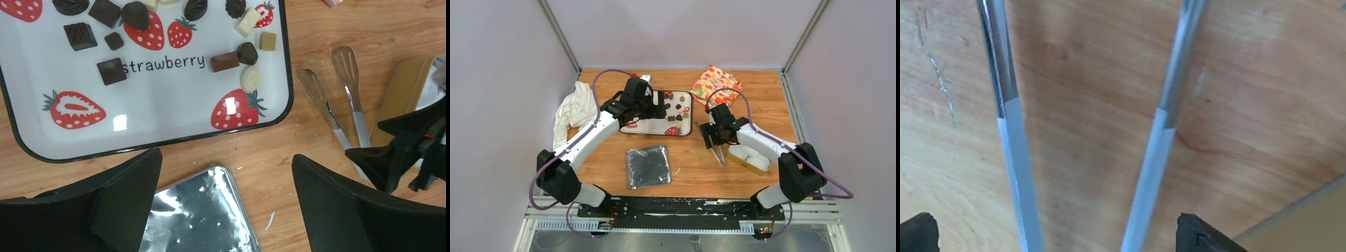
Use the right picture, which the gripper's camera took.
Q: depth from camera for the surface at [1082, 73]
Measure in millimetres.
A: Roughly 179 mm.
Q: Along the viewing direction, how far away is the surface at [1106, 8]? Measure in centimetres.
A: I'd say 17.3 cm.
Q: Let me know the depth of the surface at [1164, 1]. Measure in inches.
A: 6.8 in or so.
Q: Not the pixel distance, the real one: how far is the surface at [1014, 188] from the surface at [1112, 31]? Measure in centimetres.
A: roughly 6.9 cm
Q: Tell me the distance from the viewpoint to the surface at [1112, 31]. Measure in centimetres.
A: The surface at [1112, 31] sits about 17.5 cm away.
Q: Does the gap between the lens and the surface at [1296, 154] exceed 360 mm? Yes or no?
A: No.
